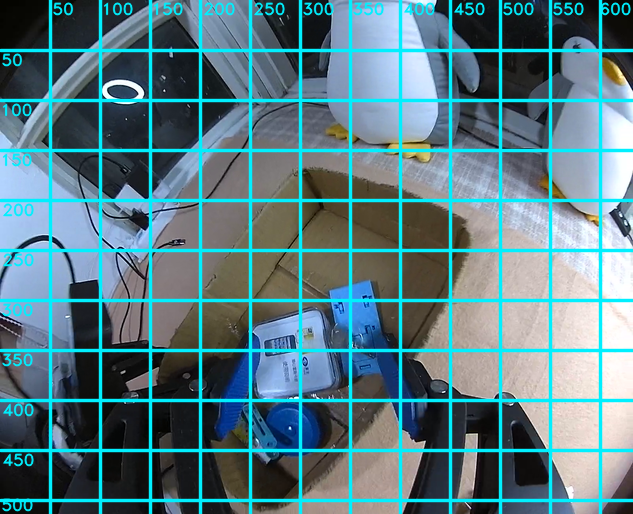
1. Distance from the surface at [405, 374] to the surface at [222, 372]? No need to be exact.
68 mm
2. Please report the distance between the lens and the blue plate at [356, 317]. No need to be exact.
198 mm
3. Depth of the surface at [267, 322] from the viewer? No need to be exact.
209 mm
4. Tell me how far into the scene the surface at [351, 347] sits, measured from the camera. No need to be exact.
190 mm
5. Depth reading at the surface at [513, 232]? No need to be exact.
182 mm
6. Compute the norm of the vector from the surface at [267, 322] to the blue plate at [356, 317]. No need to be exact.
77 mm
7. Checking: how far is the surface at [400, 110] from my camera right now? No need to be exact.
215 mm
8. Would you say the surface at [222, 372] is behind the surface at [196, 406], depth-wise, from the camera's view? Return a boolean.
True
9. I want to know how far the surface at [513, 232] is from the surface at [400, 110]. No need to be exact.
177 mm
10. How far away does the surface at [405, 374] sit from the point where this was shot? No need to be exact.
81 mm
